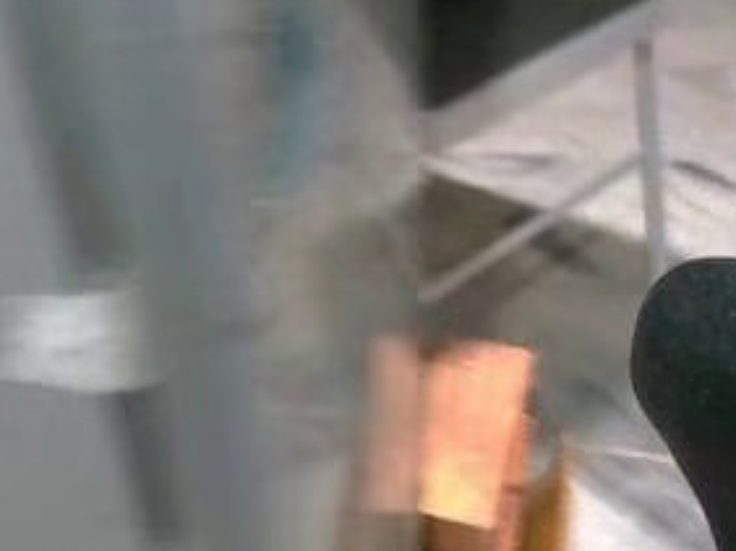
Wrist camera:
<question>In this image, which is closer: the spot at pixel (176,48) or the spot at pixel (163,348)?</question>
<answer>The spot at pixel (176,48)</answer>
<question>is the camera less than 40 centimeters away from the spot at pixel (22,231)</question>
<answer>Yes</answer>
<question>What's the 3D distance the spot at pixel (578,534) to the spot at pixel (194,288)? Measure in centimetres. A rough figure will do.</question>
<answer>Approx. 81 centimeters</answer>
<question>Which has more distance from the camera: the spot at pixel (578,534) or the spot at pixel (194,288)?</question>
<answer>The spot at pixel (578,534)</answer>
<question>Range to the spot at pixel (215,147)? Measure in centimetres. A rough figure will do.</question>
<answer>Approx. 25 centimeters</answer>
<question>From this vantage point, how far off is the spot at pixel (585,43)? Measure in centimetres. A rough figure will do.</question>
<answer>Approx. 99 centimeters</answer>
